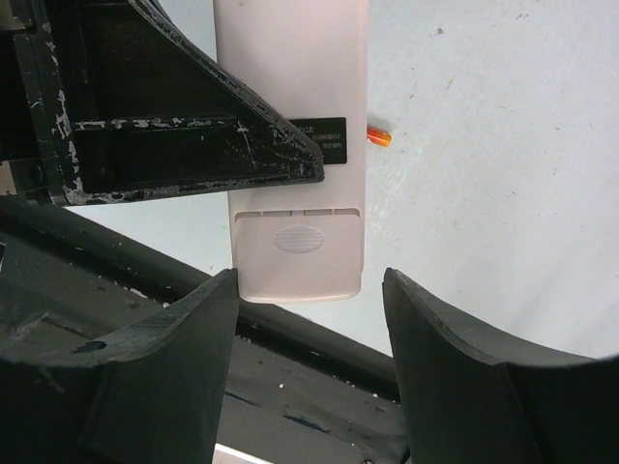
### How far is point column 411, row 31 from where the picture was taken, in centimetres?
Somewhere near 26.4 centimetres.

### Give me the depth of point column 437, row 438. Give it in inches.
That's 3.4 inches.

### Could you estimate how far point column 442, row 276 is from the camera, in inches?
12.8 inches from the camera.

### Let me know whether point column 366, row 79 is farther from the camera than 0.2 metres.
No

